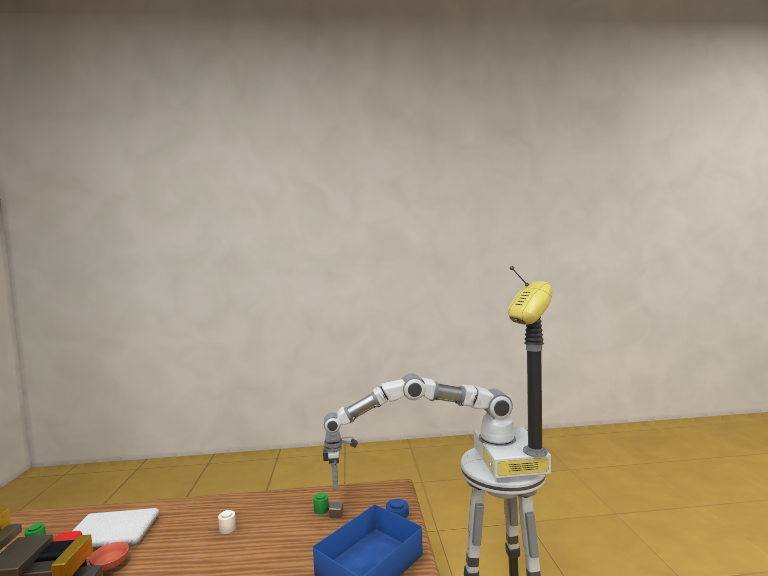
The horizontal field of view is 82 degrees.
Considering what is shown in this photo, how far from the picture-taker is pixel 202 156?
152.10 inches

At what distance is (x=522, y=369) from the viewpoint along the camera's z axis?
427.5cm

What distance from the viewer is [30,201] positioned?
12.385ft

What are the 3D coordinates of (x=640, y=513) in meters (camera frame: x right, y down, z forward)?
(1.705, 1.499, 2.941)

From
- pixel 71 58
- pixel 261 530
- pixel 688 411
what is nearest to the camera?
pixel 261 530

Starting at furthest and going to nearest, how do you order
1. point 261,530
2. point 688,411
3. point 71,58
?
point 688,411, point 71,58, point 261,530

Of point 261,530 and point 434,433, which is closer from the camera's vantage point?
point 261,530

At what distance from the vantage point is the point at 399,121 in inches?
156.78

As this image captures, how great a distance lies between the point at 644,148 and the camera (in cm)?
419.6

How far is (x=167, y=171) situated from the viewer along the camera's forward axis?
3.849 m

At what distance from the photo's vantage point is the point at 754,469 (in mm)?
3435

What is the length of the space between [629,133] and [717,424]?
115.23 inches

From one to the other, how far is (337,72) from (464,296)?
7.592 ft

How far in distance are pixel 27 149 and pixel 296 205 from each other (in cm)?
228.1

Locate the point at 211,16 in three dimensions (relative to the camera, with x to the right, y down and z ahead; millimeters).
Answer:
(-1472, -2317, 3776)

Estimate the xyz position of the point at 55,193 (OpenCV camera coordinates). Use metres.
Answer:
(-2.811, -0.809, 3.787)

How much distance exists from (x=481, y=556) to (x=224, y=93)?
399.9cm

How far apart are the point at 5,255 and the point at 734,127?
6740 mm

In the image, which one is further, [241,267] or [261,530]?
[241,267]

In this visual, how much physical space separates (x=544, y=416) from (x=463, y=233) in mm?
1964

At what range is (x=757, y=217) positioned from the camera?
4352 millimetres

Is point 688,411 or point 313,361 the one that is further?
point 688,411

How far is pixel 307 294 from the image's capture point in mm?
4040
